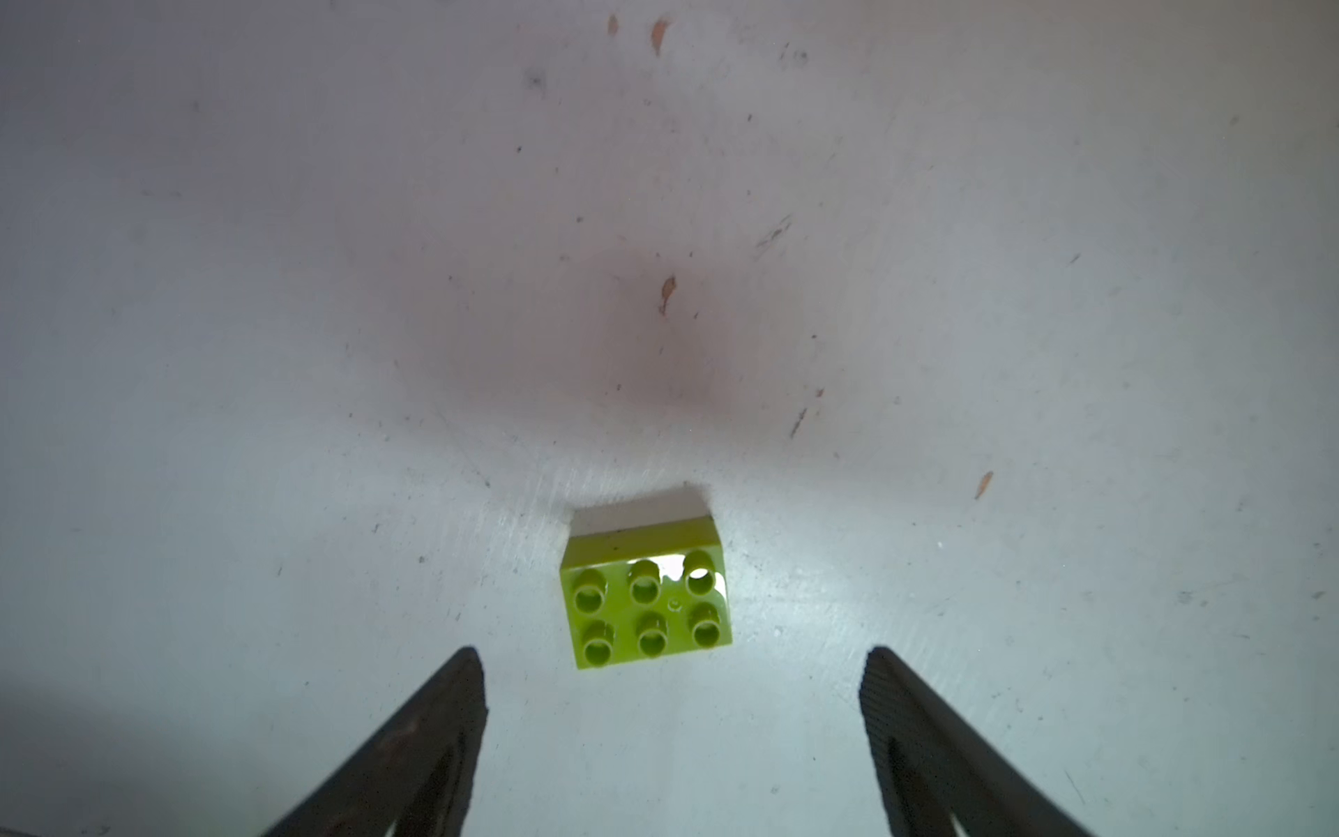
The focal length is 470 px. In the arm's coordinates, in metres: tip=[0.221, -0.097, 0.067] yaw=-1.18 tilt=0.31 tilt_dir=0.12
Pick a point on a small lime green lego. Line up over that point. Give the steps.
Small lime green lego: pixel (646, 609)
Going straight down, the gripper lands at: (656, 575)
Gap right in the image ≈ -0.003 m
Gap up in the image ≈ -0.012 m
Image right, in the arm's axes = (cos(yaw), sin(yaw)) = (cos(-1.18), sin(-1.18)) = (0.381, -0.925)
Image up, in the arm's axes = (-sin(yaw), cos(yaw)) = (0.925, 0.381)
Move = gap right · image right + gap up · image up = -0.003 · (0.381, -0.925) + (-0.012) · (0.925, 0.381) = (-0.012, -0.002) m
Goal = tip + move = (0.221, -0.097) + (-0.012, -0.002) = (0.209, -0.099) m
Distance to move = √((-0.012)² + (-0.002)²) = 0.012 m
Lined up before the move (within 0.02 m)? 0.012 < 0.02, so yes
